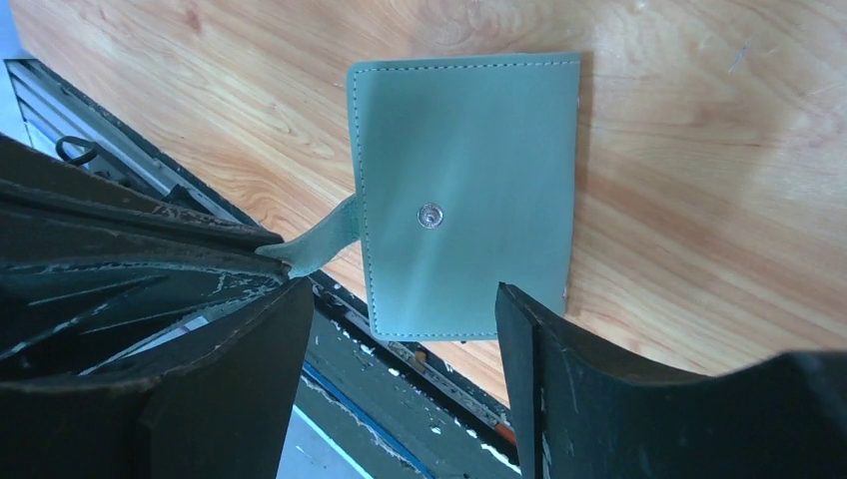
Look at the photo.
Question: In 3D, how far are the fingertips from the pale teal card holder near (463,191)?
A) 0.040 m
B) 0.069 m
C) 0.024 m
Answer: A

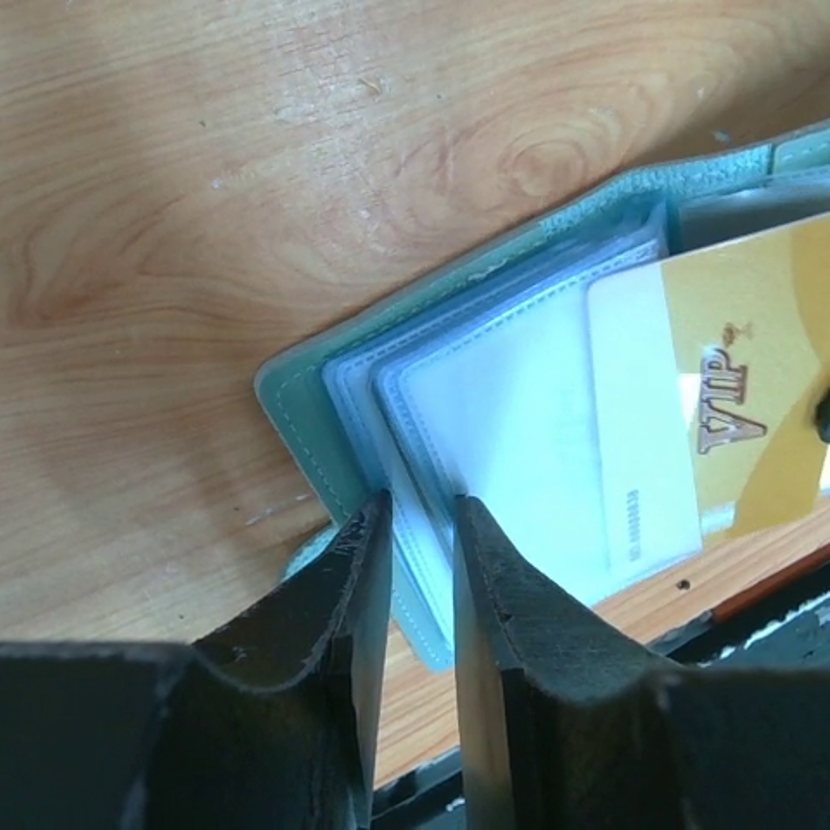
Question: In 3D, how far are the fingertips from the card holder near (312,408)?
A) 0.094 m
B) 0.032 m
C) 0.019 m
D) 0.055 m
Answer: B

